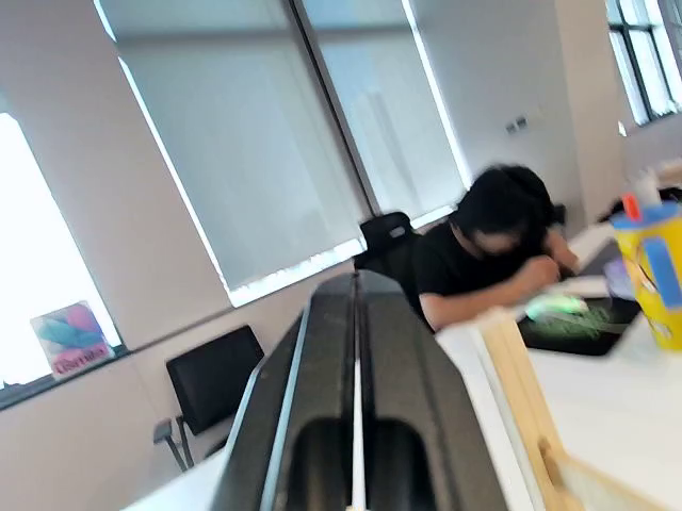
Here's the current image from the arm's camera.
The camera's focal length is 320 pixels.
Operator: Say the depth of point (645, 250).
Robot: 46.6 centimetres.
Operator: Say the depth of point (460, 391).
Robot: 6.0 centimetres.
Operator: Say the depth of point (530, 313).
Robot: 77.6 centimetres.
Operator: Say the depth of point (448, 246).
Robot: 107.0 centimetres.
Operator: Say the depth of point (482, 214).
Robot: 94.0 centimetres.
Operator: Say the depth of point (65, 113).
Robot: 140.1 centimetres.
